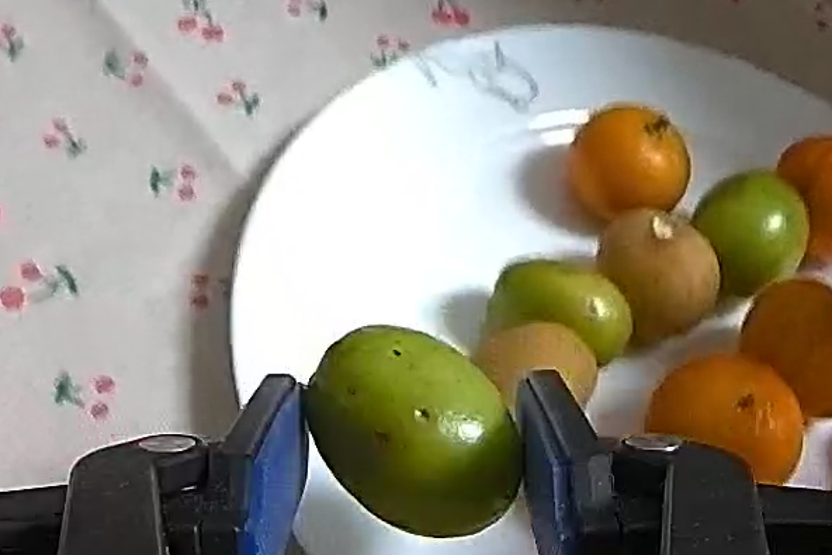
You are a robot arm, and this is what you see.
[request] What would you say the width of the green fruit at pixel (405, 420) is in centimetres? Round it. Number only.
[reply] 3
